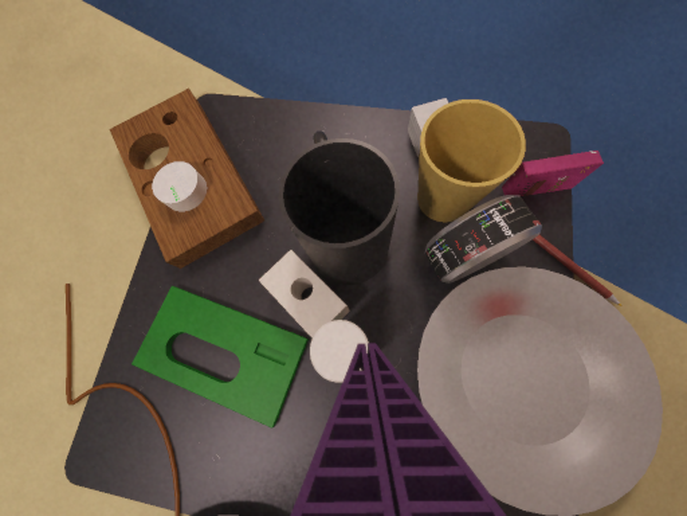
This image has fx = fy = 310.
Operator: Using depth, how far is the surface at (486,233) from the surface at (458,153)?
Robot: 106 mm
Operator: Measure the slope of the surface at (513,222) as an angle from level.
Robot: 11°
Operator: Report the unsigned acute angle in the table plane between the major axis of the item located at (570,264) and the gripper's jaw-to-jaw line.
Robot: 47°
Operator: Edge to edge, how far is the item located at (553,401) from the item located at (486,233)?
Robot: 4 mm
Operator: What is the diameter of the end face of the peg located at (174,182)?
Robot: 44 mm
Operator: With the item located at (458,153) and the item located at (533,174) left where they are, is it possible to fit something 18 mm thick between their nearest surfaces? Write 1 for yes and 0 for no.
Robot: 1
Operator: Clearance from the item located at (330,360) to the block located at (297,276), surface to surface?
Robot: 4 mm
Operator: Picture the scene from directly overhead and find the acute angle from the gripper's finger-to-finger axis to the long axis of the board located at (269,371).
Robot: 21°
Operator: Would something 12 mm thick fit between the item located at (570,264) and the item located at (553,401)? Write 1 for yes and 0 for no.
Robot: 1
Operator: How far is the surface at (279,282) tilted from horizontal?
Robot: 0°
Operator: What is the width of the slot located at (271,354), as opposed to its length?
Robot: 10 mm
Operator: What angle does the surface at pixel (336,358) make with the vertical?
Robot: 90°
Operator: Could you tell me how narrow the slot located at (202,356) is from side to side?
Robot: 27 mm
